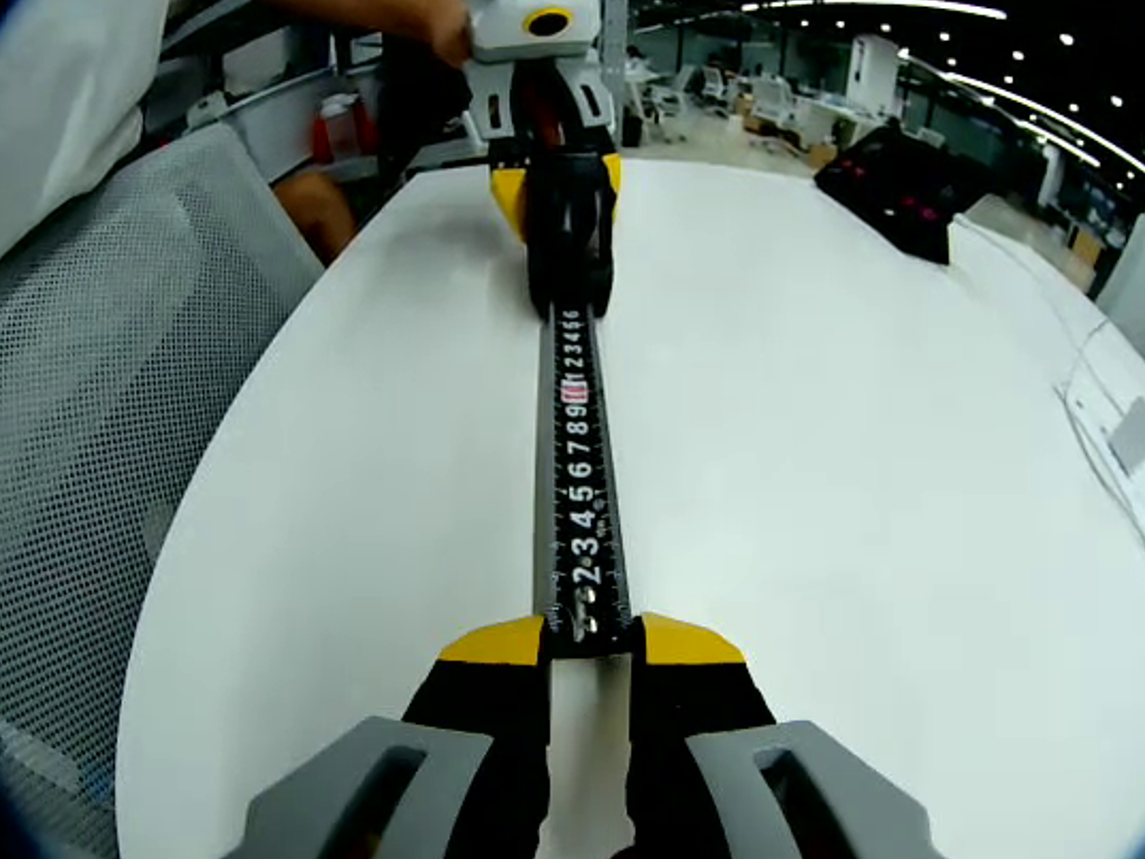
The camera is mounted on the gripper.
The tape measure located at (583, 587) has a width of 2.5 cm.
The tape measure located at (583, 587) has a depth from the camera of 12.0 cm.
